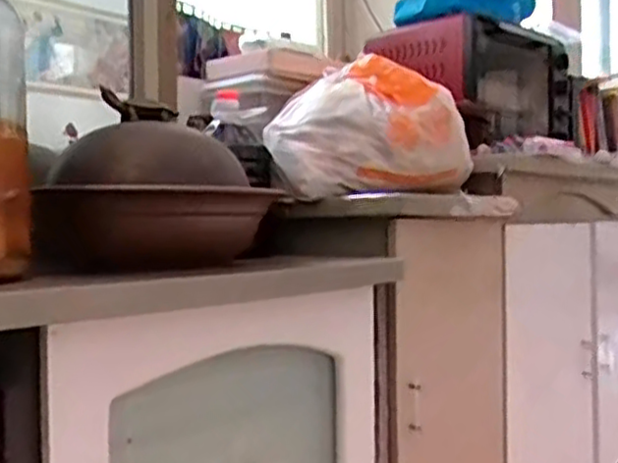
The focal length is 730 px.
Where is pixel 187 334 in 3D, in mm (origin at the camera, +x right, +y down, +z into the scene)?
(-135, 115, 812)

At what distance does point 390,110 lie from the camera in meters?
1.177

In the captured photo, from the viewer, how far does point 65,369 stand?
0.730 m

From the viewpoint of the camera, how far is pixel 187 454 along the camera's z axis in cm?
85.9

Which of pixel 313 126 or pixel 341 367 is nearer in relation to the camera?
pixel 341 367

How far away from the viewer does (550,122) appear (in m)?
1.863

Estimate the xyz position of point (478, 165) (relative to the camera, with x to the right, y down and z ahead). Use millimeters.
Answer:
(326, -127, 1388)

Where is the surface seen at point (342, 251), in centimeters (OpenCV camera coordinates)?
(5.7, 3.4, 123.0)

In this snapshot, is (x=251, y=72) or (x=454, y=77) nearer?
(x=251, y=72)

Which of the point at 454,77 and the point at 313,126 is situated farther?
the point at 454,77

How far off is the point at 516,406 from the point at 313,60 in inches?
32.03

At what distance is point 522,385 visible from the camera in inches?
58.47

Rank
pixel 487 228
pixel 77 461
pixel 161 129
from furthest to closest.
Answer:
pixel 487 228, pixel 161 129, pixel 77 461

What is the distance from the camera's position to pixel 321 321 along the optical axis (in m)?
0.977

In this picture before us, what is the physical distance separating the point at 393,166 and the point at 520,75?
2.615ft

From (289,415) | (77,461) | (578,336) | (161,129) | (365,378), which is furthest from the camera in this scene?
(578,336)

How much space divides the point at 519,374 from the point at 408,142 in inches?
23.95

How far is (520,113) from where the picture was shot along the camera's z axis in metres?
1.914

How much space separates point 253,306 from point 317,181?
1.112ft

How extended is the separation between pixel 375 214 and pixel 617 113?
5.723 ft

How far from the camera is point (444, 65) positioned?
1.547 meters

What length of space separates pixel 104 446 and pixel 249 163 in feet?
1.713

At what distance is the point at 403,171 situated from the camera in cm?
117.2
